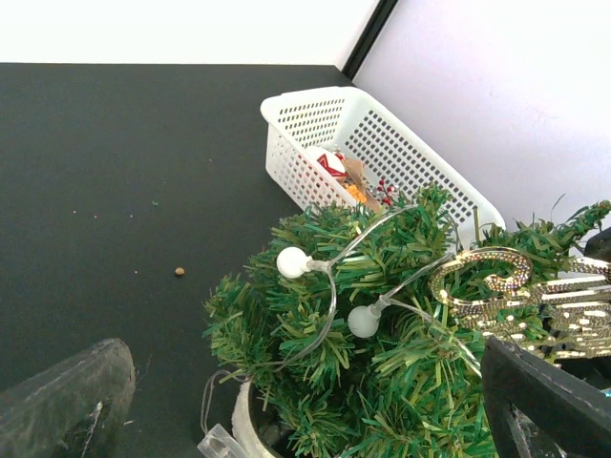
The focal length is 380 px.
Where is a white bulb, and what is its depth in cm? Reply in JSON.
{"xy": [291, 262], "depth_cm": 18.3}
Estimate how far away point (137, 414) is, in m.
0.309
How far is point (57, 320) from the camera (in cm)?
32.7
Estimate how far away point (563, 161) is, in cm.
74.7
